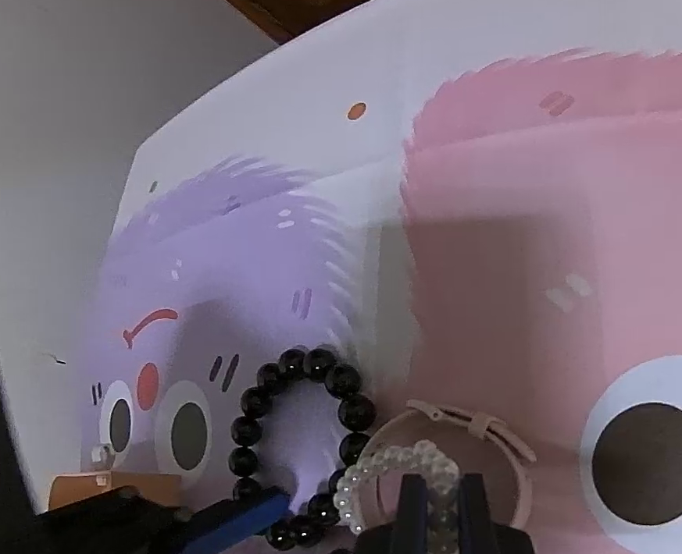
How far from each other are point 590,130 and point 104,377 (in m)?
0.381

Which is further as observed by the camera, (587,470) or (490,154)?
(490,154)

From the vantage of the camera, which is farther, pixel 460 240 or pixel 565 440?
pixel 460 240

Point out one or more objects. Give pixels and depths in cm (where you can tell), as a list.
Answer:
- pink watch (485, 430): 14.4 cm
- clear bead bracelet (395, 462)

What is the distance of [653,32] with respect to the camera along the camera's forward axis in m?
0.169

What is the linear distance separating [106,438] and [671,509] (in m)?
0.374

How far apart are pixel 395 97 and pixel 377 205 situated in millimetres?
69

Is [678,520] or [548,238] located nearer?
[678,520]

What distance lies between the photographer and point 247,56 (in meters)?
1.312

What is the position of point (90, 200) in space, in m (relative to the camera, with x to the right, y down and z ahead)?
(-0.515, -0.174, 0.875)

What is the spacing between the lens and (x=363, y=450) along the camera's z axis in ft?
0.555

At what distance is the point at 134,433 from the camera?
30.7cm

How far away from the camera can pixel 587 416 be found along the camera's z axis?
0.453ft

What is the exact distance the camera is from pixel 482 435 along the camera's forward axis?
5.71 inches

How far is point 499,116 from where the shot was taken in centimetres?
20.3

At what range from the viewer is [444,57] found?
9.38 inches

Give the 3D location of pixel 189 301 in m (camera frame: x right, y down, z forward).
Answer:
(-0.100, 0.013, 0.303)

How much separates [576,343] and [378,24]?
24.3 cm
